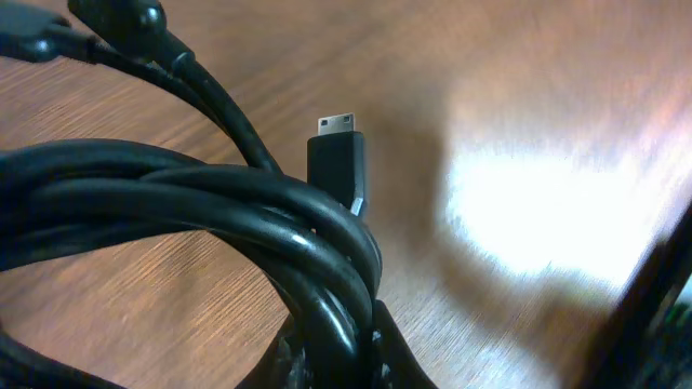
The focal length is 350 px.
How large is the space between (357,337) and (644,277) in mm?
372

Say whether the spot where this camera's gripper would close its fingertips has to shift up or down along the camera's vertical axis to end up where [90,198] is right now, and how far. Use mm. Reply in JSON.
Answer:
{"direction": "up", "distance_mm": 33}

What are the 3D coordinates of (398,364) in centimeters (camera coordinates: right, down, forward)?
(0.9, 3.0, 6.1)

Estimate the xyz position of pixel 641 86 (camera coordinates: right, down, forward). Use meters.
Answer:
(0.301, -0.110, 0.355)

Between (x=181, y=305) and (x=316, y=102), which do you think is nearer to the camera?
(x=181, y=305)

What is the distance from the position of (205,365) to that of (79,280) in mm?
85

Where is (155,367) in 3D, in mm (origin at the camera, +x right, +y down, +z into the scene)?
(-109, 99, 198)

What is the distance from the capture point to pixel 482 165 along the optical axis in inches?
11.12

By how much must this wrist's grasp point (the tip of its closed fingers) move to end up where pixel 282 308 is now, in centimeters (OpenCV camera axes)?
(-4.0, 3.8, 12.7)

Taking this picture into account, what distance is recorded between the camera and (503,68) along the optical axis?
11.93 inches

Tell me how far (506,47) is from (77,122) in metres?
0.33

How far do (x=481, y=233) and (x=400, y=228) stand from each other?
6.9cm

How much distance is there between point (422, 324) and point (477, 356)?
0.05 m

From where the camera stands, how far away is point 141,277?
7.95 inches

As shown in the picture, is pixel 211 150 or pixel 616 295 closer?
pixel 211 150

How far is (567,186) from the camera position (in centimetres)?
30.6

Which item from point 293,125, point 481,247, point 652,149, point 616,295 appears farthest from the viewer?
point 652,149

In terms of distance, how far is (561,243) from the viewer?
0.30 meters

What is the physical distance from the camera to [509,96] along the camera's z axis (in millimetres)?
300

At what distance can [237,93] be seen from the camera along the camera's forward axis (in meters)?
0.23

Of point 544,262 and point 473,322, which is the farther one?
point 544,262

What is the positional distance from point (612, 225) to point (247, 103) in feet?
1.09

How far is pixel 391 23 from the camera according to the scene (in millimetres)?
276

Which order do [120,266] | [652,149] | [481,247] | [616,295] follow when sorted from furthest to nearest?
[652,149] > [616,295] > [481,247] > [120,266]

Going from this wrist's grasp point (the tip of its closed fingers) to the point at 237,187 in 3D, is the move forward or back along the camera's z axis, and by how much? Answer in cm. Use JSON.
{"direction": "back", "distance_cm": 2.6}

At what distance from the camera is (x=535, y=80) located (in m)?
0.31

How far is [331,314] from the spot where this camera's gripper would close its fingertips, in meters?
0.03
